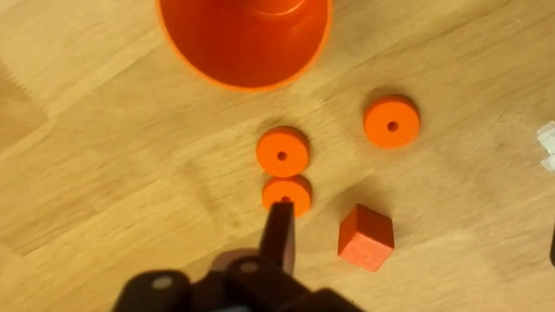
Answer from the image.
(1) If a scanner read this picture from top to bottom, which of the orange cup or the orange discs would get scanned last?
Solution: the orange discs
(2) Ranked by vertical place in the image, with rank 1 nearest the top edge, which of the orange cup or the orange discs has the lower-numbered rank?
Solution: the orange cup
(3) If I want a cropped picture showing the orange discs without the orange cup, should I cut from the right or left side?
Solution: left
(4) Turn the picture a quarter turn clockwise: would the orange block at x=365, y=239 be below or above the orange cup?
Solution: below
